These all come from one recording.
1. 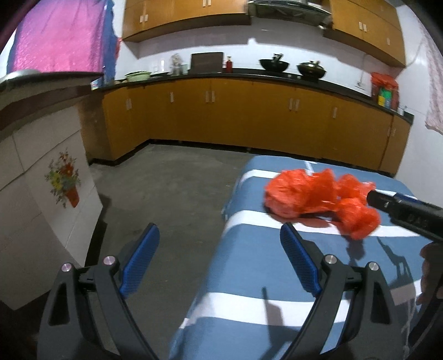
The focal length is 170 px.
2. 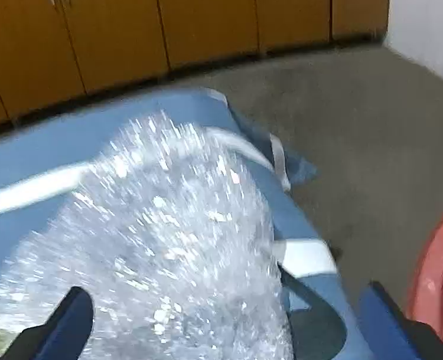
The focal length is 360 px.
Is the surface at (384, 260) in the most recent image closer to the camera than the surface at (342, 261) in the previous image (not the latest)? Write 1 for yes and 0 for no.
0
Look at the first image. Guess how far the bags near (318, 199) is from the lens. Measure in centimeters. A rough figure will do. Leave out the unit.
20
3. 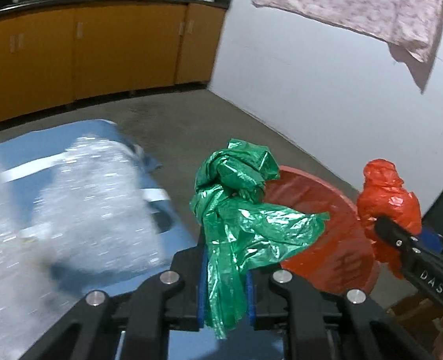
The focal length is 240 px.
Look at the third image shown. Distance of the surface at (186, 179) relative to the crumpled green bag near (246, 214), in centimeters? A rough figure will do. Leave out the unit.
100
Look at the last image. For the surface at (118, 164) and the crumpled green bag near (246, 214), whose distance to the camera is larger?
surface at (118, 164)
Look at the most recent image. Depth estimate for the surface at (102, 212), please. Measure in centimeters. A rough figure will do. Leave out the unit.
22
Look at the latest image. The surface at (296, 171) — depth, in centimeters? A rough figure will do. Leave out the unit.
42
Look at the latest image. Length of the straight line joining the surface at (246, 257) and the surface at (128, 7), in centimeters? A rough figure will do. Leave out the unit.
161
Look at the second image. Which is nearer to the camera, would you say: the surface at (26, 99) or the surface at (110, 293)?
surface at (110, 293)
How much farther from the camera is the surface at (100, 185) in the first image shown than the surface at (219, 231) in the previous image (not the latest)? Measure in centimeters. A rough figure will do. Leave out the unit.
101
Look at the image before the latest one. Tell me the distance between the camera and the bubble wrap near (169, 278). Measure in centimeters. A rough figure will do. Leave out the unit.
15
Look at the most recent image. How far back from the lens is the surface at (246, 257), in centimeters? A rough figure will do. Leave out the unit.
9
